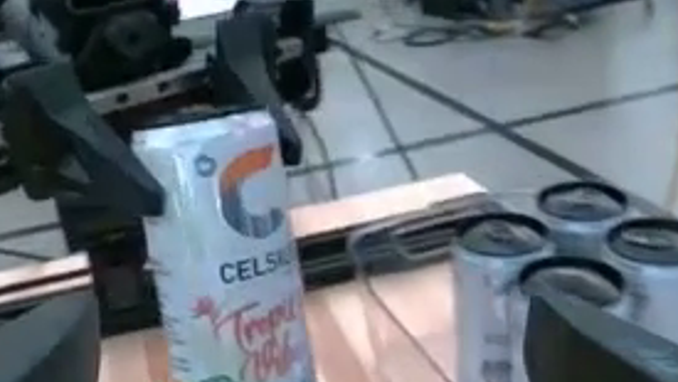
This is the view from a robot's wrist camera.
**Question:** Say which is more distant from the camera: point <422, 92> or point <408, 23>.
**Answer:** point <408, 23>

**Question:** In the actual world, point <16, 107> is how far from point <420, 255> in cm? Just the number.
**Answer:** 54

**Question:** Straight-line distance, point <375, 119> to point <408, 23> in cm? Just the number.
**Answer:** 173

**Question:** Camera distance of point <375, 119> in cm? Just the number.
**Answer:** 376

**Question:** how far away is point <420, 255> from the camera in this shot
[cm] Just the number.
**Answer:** 80

